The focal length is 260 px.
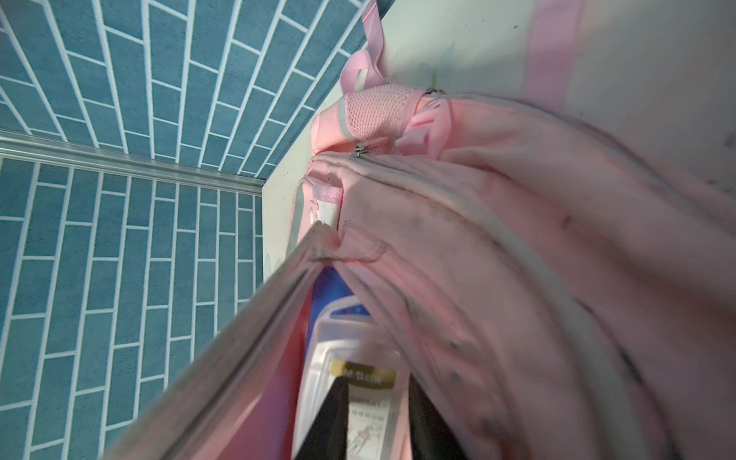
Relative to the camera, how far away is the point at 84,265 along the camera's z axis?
0.480 m

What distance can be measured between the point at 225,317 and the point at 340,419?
0.638 m

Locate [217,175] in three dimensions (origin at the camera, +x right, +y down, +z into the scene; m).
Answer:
(-0.387, -0.151, 0.638)

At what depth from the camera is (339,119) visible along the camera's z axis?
0.243m

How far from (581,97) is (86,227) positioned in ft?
2.476

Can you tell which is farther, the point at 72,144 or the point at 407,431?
the point at 72,144

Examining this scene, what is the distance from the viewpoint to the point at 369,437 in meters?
0.096

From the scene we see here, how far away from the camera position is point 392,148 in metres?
0.196

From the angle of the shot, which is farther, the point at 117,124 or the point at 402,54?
the point at 117,124

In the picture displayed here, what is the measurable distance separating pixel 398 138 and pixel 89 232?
644 millimetres

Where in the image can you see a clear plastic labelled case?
[350,338]

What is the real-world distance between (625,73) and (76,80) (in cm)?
61.3

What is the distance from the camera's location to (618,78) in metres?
0.135

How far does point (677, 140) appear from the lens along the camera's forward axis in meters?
0.118

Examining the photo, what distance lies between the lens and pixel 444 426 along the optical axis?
2.73 inches

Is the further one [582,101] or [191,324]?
[191,324]

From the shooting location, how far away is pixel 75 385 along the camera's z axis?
1.448 feet

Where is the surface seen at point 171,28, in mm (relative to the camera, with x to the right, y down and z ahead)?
(-248, -243, 316)
